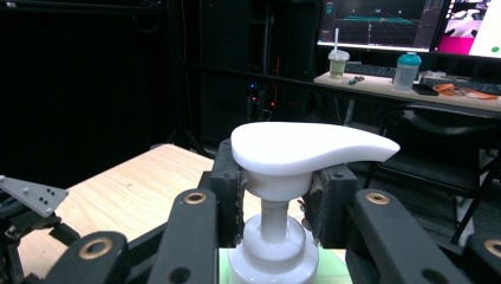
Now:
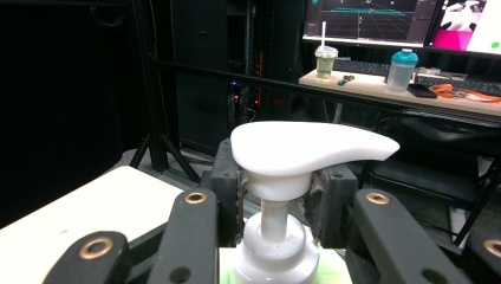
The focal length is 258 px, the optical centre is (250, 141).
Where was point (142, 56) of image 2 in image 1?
[173, 58]
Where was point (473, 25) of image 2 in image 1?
[474, 31]
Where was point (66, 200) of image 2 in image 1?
[126, 166]
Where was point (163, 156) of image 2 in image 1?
hidden
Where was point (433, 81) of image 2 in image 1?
[436, 81]
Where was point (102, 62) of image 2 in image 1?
[138, 63]
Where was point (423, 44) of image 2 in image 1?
[429, 49]
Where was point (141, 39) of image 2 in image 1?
[173, 44]
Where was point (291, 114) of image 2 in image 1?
[305, 115]
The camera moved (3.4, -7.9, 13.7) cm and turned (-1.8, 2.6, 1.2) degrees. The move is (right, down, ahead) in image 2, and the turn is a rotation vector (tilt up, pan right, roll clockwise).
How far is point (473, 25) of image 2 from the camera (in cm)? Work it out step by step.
In image 1: (474, 31)
Lens distortion: small
With the camera's turn undone = (474, 31) rotated by (1.8, -2.6, -1.2) degrees = (455, 21)
Disparity in x = 455 - 473 = -18 px
Pixels from centre = 455 - 250 = 205 px
Depth = (focal length * move right - pixels from centre * move ahead) / disparity = (258 * 3.4 - 205 * 13.7) / (-18) = (877.2 - 2808.5) / (-18) = -1931.3 / (-18) = 107.3 cm
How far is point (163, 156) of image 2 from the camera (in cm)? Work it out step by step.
In image 1: hidden, so can't triangulate
Estimated depth ~ 173.7 cm
